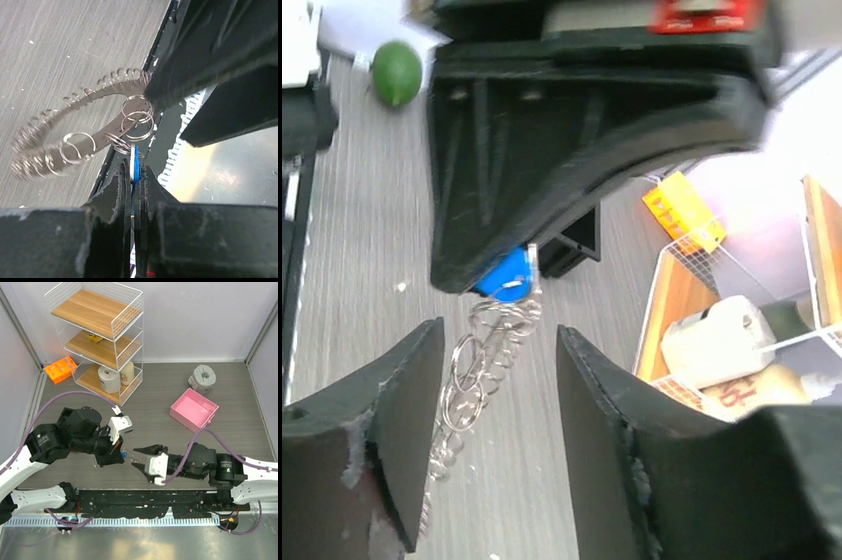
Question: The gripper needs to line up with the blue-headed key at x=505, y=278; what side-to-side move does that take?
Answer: 0.2 cm right

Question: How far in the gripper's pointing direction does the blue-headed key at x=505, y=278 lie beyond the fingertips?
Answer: approximately 2.7 cm

